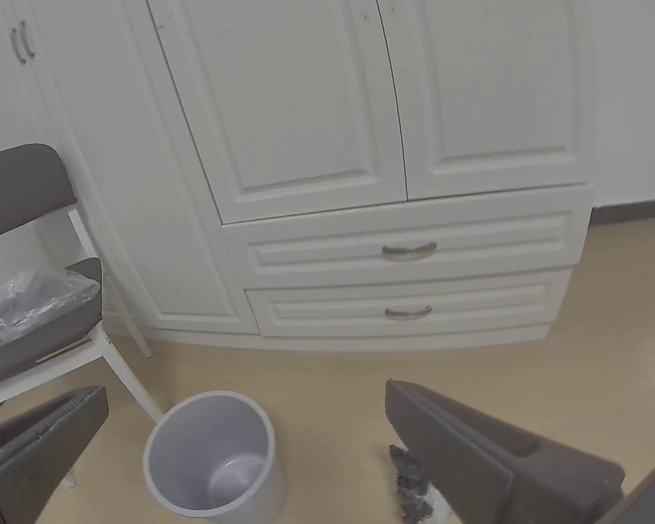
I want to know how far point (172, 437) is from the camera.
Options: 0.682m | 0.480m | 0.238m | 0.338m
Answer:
0.480m
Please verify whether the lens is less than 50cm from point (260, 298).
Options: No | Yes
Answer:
No
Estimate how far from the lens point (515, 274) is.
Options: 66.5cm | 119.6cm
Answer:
66.5cm
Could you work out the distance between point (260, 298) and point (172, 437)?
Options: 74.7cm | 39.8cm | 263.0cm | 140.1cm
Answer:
39.8cm
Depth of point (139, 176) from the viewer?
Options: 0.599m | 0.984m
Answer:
0.599m
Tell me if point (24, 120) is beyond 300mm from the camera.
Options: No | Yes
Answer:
Yes
